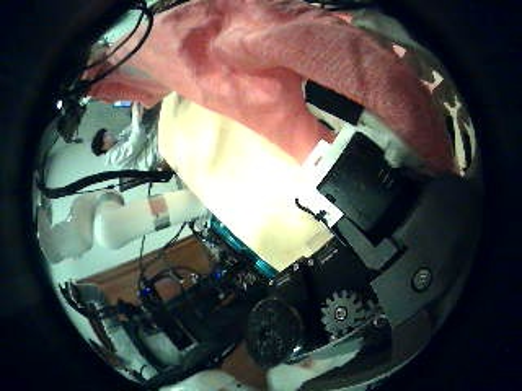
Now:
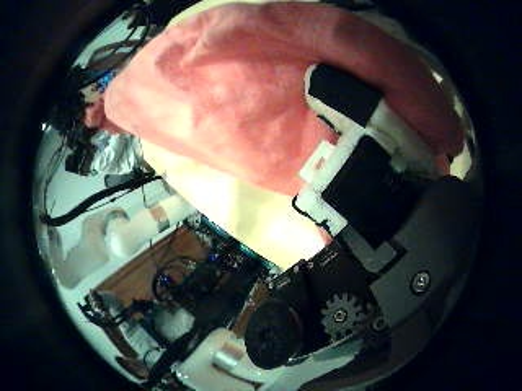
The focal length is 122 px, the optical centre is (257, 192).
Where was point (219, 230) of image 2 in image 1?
[231, 240]
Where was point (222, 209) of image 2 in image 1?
[240, 206]
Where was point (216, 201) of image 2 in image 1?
[233, 194]
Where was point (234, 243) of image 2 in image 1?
[247, 259]
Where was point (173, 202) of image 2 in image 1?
[180, 198]
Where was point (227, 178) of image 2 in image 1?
[254, 157]
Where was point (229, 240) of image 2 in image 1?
[241, 254]
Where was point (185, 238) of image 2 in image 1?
[192, 248]
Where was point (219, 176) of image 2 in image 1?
[242, 156]
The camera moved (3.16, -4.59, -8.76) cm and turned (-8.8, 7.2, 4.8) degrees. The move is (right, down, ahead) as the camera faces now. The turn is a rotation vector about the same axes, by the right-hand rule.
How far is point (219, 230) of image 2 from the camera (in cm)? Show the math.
Same point in image 1: (231, 240)
Lens distortion: small
With the camera's turn undone = (231, 240) rotated by (8.8, -7.2, -4.8) degrees = (219, 223)
Parallax in y = 223 - 230 = -7 px, too small to triangulate
Depth ≈ 43.5 cm
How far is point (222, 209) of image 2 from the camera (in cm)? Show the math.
Same point in image 1: (240, 206)
Lens distortion: small
With the camera's turn undone = (240, 206) rotated by (8.8, -7.2, -4.8) degrees = (225, 189)
Parallax in y = 189 - 209 = -20 px
Pixels from centre = 189 - 192 = -3 px
Depth = (focal length * move down - pixels from centre * move ahead) / parallax = (122 * (-4.59) - (-3) * (-8.76)) / (-20) = (-559.98 - 26.28) / (-20) = -586.26 / (-20) = 29.3 cm
